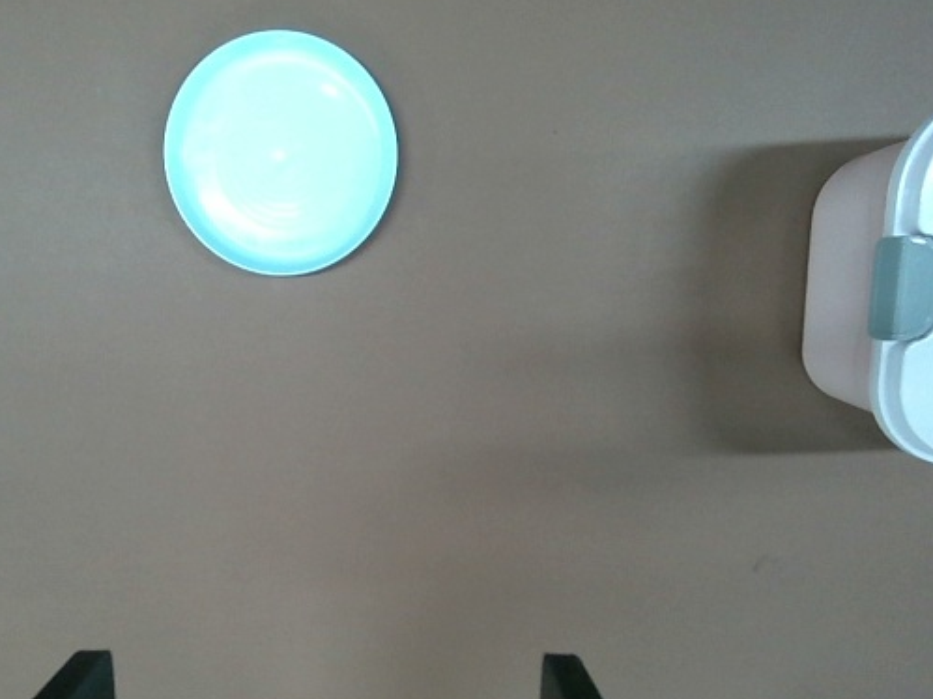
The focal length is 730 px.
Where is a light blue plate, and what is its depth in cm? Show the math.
Position in the image: (281, 150)
Edges: (281, 30), (281, 275)
Span in the image = 275 - 30 = 245 px
Real span: about 18.6 cm
Depth = focal length * real span / span in the image = 730 * 18.6 / 245 = 55.4 cm
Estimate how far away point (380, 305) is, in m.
0.611
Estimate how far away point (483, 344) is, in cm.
61.6
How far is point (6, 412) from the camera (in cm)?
63.6
